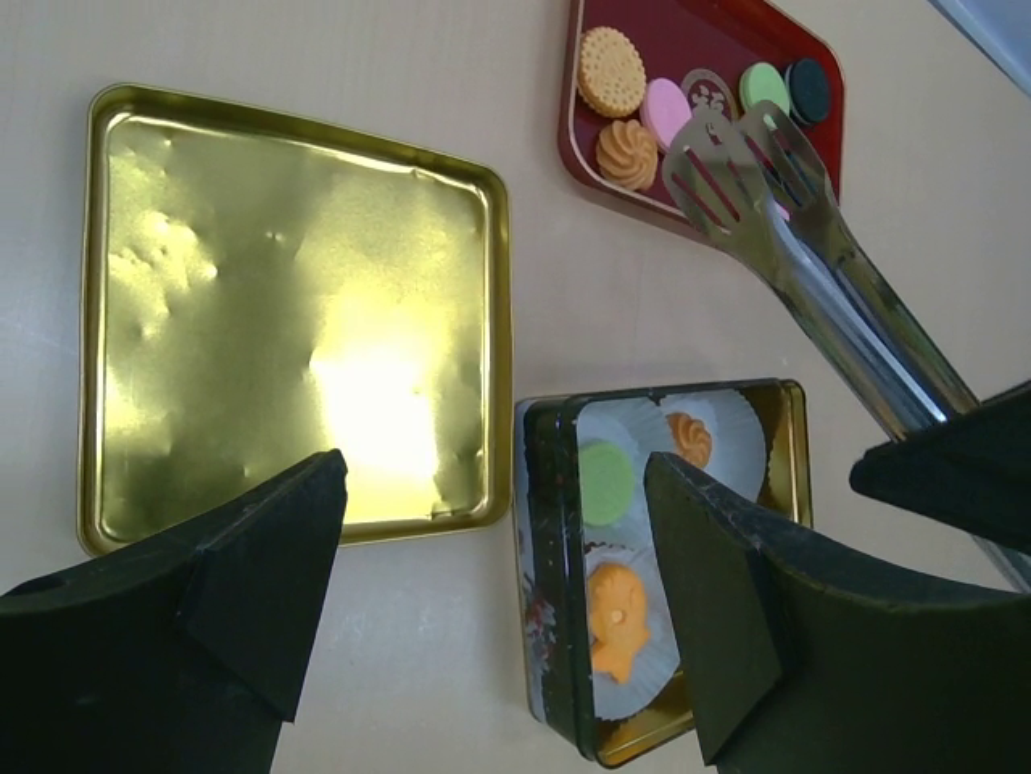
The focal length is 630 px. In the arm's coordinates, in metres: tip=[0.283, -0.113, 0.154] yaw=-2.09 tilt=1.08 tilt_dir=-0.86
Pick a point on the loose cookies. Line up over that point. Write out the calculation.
Loose cookies: at (667, 115)
Where the gripper would land: (332, 460)
Error right in the image ≈ 0.184 m
Error up in the image ≈ 0.197 m
Image right, in the arm's axes = (cos(yaw), sin(yaw)) = (cos(-2.09), sin(-2.09)) = (-0.496, -0.868)
Image up, in the arm's axes = (-sin(yaw), cos(yaw)) = (0.868, -0.496)
Move = error right * image right + error up * image up = 0.184 * (-0.496, -0.868) + 0.197 * (0.868, -0.496) = (0.080, -0.257) m
New position = tip + move = (0.283, -0.113) + (0.080, -0.257) = (0.363, -0.370) m
Distance to move = sqrt(0.080^2 + (-0.257)^2) = 0.269 m
Lined up already (within 0.02 m)? 0.269 >= 0.02, so no
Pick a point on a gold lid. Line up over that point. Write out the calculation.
Gold lid: at (292, 308)
Where the gripper would land: (332, 460)
Error right in the image ≈ -0.019 m
Error up in the image ≈ 0.064 m
Image right, in the arm's axes = (cos(yaw), sin(yaw)) = (cos(-2.09), sin(-2.09)) = (-0.496, -0.868)
Image up, in the arm's axes = (-sin(yaw), cos(yaw)) = (0.868, -0.496)
Move = error right * image right + error up * image up = -0.019 * (-0.496, -0.868) + 0.064 * (0.868, -0.496) = (0.065, -0.015) m
New position = tip + move = (0.283, -0.113) + (0.065, -0.015) = (0.348, -0.128) m
Distance to move = sqrt(0.065^2 + (-0.015)^2) = 0.067 m
Lined up already (within 0.02 m)? 0.067 >= 0.02, so no
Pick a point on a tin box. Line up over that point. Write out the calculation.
Tin box: at (535, 534)
Where the gripper would land: (332, 460)
Error right in the image ≈ 0.091 m
Error up in the image ≈ -0.036 m
Image right, in the arm's axes = (cos(yaw), sin(yaw)) = (cos(-2.09), sin(-2.09)) = (-0.496, -0.868)
Image up, in the arm's axes = (-sin(yaw), cos(yaw)) = (0.868, -0.496)
Move = error right * image right + error up * image up = 0.091 * (-0.496, -0.868) + (-0.036) * (0.868, -0.496) = (-0.076, -0.061) m
New position = tip + move = (0.283, -0.113) + (-0.076, -0.061) = (0.207, -0.174) m
Distance to move = sqrt((-0.076)^2 + (-0.061)^2) = 0.097 m
Lined up already (within 0.02 m)? 0.097 >= 0.02, so no
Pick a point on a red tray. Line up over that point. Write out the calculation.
Red tray: at (725, 39)
Where the gripper would land: (332, 460)
Error right in the image ≈ 0.243 m
Error up in the image ≈ 0.268 m
Image right, in the arm's axes = (cos(yaw), sin(yaw)) = (cos(-2.09), sin(-2.09)) = (-0.496, -0.868)
Image up, in the arm's axes = (-sin(yaw), cos(yaw)) = (0.868, -0.496)
Move = error right * image right + error up * image up = 0.243 * (-0.496, -0.868) + 0.268 * (0.868, -0.496) = (0.112, -0.344) m
New position = tip + move = (0.283, -0.113) + (0.112, -0.344) = (0.395, -0.457) m
Distance to move = sqrt(0.112^2 + (-0.344)^2) = 0.362 m
Lined up already (within 0.02 m)? 0.362 >= 0.02, so no
